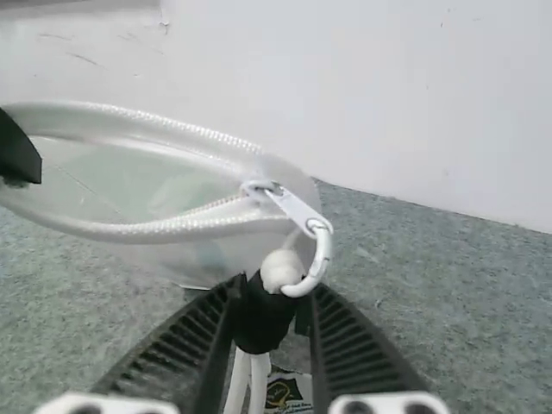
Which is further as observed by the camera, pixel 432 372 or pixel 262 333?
pixel 432 372

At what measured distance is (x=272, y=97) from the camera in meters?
0.46

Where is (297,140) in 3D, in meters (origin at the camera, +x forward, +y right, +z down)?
(0.471, 0.017, -0.082)

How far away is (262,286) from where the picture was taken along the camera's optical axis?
0.12 m

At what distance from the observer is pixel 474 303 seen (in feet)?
0.90

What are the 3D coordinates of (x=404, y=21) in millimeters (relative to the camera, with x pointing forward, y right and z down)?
(352, 109, -168)

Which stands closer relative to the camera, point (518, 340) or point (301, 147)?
point (518, 340)

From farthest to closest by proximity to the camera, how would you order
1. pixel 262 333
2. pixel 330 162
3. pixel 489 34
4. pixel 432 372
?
pixel 330 162, pixel 489 34, pixel 432 372, pixel 262 333

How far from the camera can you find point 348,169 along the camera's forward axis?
0.46 meters

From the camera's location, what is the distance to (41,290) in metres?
0.32

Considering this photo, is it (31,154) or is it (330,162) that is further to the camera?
(330,162)

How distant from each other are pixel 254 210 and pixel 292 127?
35.6 cm

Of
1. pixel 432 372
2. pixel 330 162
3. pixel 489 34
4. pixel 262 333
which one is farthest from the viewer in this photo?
pixel 330 162

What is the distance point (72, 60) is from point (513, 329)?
0.69 meters

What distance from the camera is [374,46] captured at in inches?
14.78

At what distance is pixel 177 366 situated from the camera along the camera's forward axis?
0.09 metres

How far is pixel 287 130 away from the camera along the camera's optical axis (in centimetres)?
47.2

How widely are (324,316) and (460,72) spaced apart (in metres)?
0.32

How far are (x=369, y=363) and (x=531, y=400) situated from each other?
0.594 feet

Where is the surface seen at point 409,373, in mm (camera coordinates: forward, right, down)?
(84, 27, 36)

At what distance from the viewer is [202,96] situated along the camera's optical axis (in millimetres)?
517

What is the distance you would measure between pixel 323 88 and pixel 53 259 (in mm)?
316

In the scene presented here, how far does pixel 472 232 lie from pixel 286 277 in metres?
0.29
